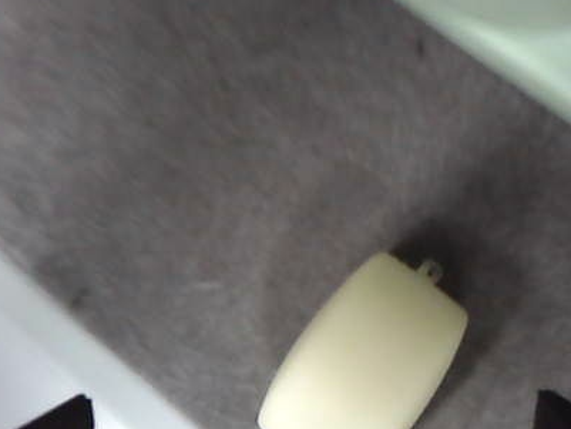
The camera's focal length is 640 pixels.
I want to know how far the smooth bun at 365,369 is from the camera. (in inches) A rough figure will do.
Around 6 inches.
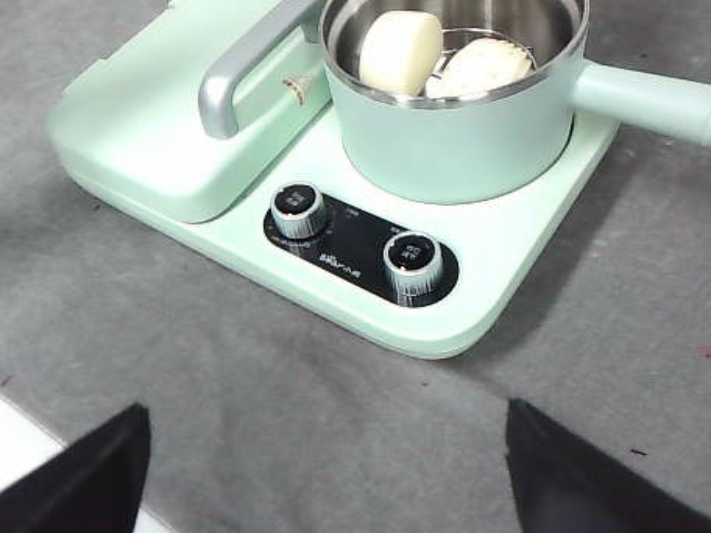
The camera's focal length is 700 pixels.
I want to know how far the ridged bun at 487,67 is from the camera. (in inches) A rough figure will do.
Around 16 inches.
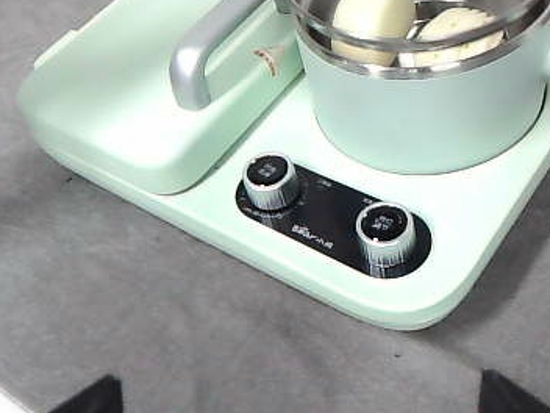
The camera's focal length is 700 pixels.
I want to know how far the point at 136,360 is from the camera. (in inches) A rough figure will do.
Around 18 inches.
